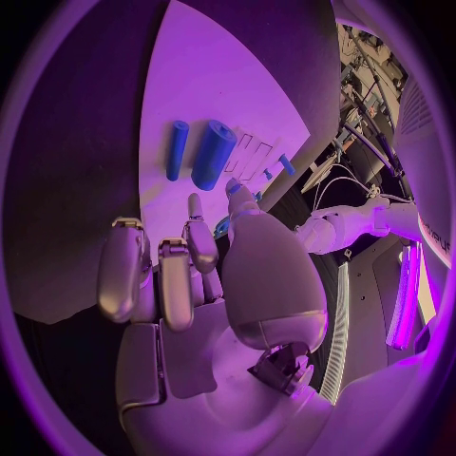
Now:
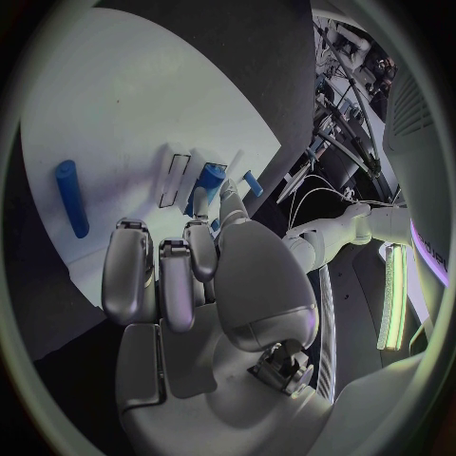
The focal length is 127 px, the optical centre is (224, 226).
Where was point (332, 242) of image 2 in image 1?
[352, 228]
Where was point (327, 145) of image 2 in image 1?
[353, 138]
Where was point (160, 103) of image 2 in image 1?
[240, 97]
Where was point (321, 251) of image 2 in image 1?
[341, 233]
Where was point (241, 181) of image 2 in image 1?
[277, 163]
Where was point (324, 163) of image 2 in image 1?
[351, 157]
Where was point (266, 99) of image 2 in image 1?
[301, 98]
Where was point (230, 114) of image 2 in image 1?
[277, 109]
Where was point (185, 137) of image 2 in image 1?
[249, 122]
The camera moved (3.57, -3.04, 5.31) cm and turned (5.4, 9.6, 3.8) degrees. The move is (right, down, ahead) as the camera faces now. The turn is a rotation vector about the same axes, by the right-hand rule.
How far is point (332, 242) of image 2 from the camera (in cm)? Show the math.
In image 1: (352, 228)
Lens distortion: too large to triangulate
Depth ≈ 28.5 cm
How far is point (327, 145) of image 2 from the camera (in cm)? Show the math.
In image 1: (353, 138)
Lens distortion: too large to triangulate
Depth ≈ 102.4 cm
